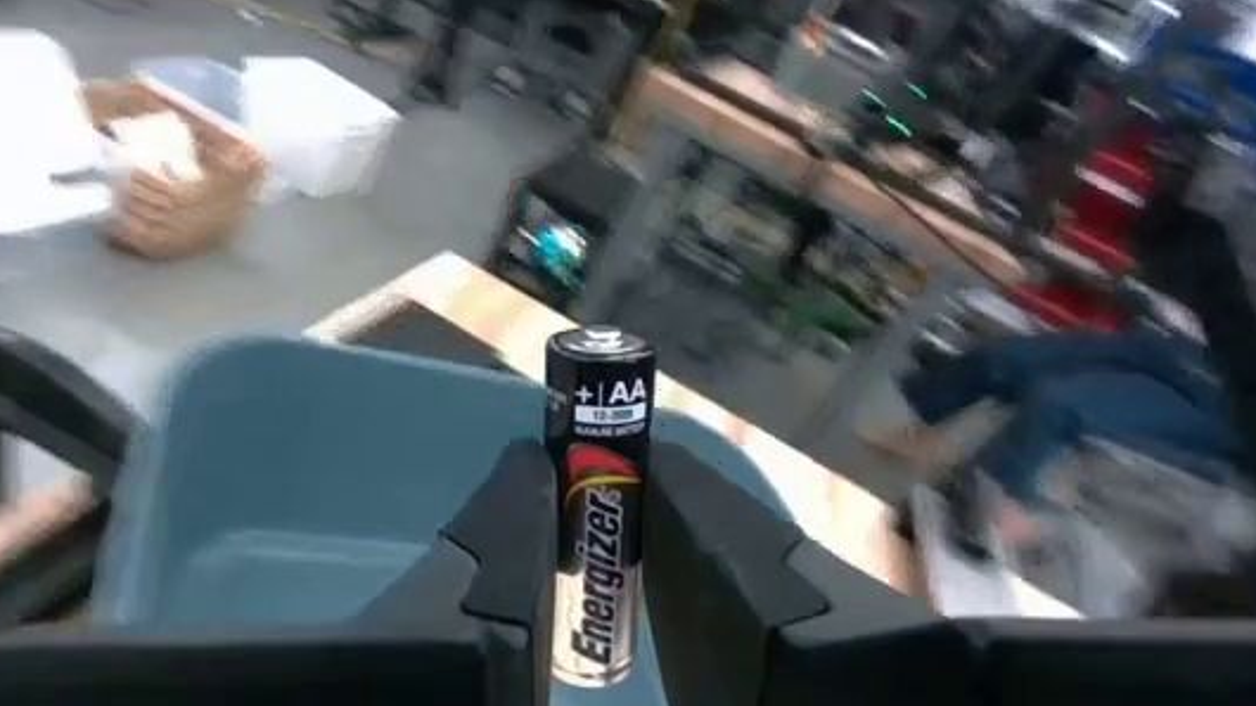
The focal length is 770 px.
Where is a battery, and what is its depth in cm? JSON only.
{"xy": [600, 361], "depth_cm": 9.2}
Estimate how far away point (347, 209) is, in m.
2.355
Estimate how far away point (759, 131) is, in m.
1.414
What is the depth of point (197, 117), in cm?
195.5
